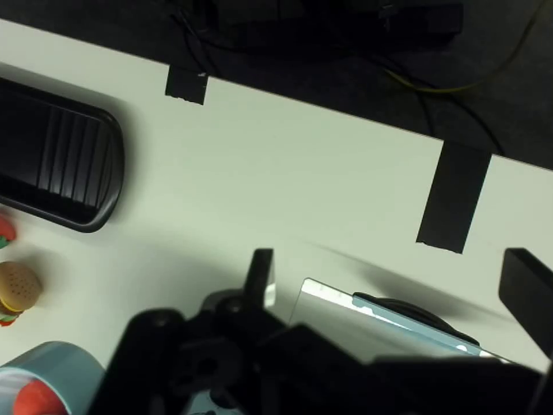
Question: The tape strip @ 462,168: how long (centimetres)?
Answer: 11.2

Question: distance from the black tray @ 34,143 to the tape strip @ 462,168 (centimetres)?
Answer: 52.0

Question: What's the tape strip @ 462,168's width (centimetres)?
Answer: 4.9

